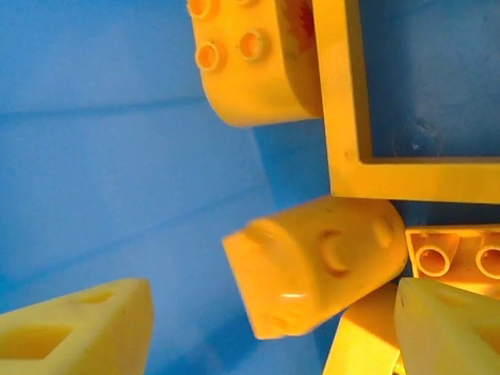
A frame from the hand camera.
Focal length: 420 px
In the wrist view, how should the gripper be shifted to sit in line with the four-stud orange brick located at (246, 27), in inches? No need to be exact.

Left by 0 inches, then up by 2 inches.

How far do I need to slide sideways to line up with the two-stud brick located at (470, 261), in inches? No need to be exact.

Right by 2 inches.

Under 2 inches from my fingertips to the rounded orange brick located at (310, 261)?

Yes.

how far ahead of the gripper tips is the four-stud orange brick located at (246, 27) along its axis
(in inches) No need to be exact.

2 inches.

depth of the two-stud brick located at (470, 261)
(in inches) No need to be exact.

5 inches.

